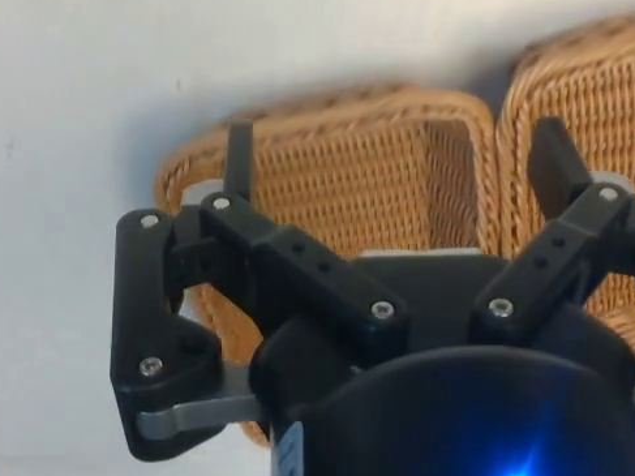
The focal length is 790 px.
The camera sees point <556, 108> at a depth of 49.7 cm.
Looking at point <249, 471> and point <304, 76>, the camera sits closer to point <304, 76>.
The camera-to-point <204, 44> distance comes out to 45.9 cm.
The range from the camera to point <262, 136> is 43.0 cm.
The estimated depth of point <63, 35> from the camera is 44.7 cm.
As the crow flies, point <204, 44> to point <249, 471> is 45.0 cm.
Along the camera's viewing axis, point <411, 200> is 54.2 cm out.
